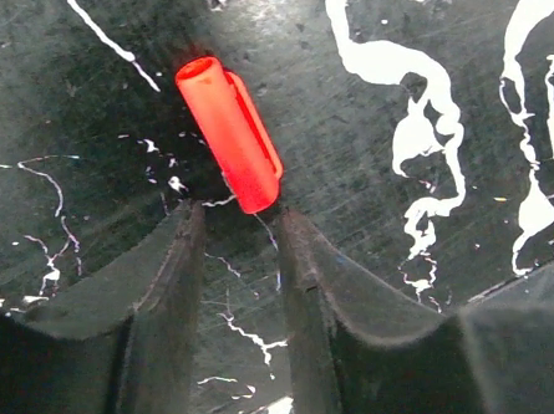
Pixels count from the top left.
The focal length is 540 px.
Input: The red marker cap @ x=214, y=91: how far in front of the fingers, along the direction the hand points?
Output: 1.0 cm.
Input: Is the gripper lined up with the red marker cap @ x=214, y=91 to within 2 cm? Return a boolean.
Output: False
